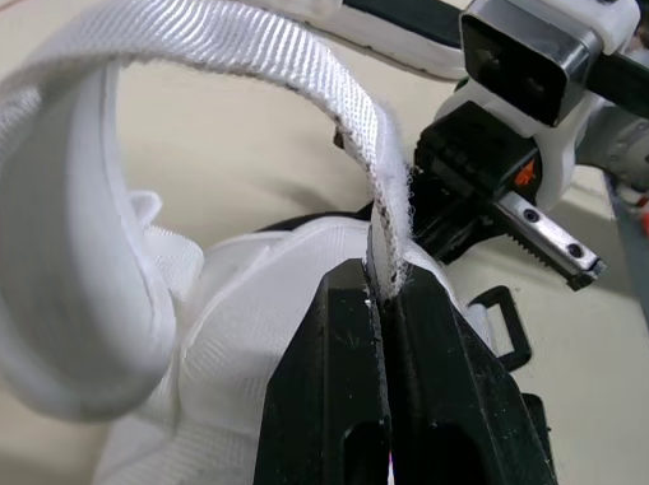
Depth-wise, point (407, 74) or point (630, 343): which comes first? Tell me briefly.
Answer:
Point (630, 343) is nearer the lens.
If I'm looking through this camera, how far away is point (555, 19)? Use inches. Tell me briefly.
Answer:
About 5.8 in from the camera.
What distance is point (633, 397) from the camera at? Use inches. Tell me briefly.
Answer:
Maybe 8.6 in.
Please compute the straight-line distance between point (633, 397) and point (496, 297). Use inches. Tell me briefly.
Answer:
About 4.2 in, straight-line.
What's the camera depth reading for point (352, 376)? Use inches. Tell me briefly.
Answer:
Depth: 2.5 in.
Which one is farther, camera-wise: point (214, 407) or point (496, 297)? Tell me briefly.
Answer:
Point (496, 297).
